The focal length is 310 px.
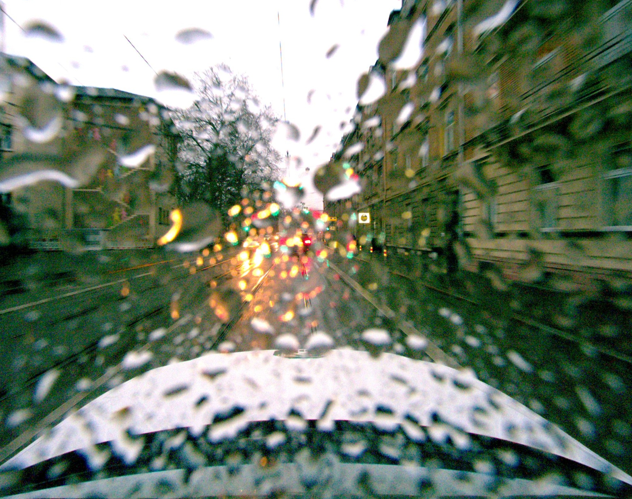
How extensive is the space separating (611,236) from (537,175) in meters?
2.90

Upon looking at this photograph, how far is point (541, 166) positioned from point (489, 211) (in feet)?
9.73

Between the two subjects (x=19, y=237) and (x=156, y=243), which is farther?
(x=156, y=243)

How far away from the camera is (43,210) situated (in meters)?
21.5

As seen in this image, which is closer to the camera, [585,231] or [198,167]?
[585,231]

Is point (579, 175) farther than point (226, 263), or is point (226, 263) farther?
point (226, 263)

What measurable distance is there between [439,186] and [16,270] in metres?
28.5

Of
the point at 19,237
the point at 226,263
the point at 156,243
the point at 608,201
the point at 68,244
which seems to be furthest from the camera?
the point at 156,243

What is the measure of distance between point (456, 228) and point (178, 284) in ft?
39.1

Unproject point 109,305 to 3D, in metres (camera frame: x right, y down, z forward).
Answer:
(-4.42, 1.19, 6.33)

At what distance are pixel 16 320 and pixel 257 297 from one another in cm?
2410

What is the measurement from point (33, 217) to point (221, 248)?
15687 millimetres

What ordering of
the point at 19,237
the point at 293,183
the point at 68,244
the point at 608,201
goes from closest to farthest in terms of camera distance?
the point at 608,201 < the point at 19,237 < the point at 68,244 < the point at 293,183

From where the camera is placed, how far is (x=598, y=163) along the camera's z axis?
7.59m

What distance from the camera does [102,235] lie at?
938 inches

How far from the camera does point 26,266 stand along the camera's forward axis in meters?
21.1

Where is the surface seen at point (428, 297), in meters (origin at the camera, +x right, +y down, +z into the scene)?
(2.73, 1.15, 7.91)

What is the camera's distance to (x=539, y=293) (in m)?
8.13

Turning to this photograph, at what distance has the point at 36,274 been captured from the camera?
21.5m

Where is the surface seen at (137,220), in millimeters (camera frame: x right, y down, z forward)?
(-16762, -2680, 27452)

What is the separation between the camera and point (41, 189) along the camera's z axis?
22775 mm

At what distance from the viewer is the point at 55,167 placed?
966 inches

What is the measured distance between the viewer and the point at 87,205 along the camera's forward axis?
86.4 feet
